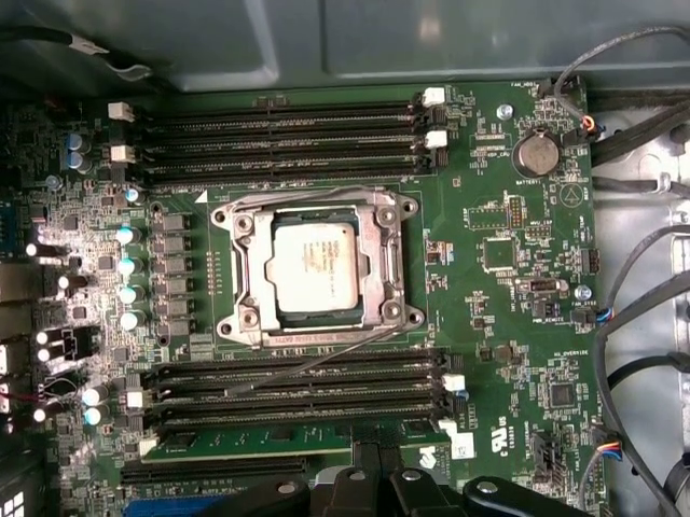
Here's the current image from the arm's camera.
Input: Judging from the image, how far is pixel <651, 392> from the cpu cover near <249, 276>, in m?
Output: Somewhere around 0.225m.
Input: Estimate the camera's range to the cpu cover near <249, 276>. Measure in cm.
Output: Its depth is about 20.7cm.
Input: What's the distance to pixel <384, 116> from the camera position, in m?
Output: Somewhere near 0.213m.
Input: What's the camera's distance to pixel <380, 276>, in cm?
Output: Roughly 20.7cm.
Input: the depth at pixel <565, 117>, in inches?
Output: About 8.6in.
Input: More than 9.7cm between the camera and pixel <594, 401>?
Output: Yes
